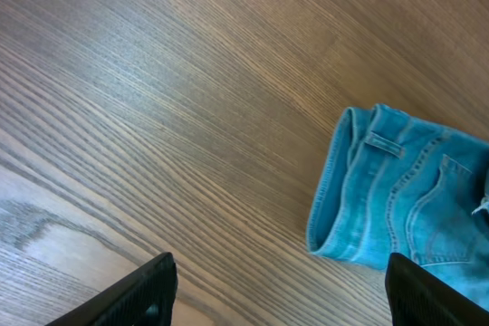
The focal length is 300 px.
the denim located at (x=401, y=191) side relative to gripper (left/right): Right.
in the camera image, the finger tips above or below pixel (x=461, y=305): Above.
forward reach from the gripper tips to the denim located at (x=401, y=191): 0.191 m.
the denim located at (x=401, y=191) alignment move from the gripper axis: Right by 0.122 m, down by 0.088 m.
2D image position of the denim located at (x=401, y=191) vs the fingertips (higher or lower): Higher.
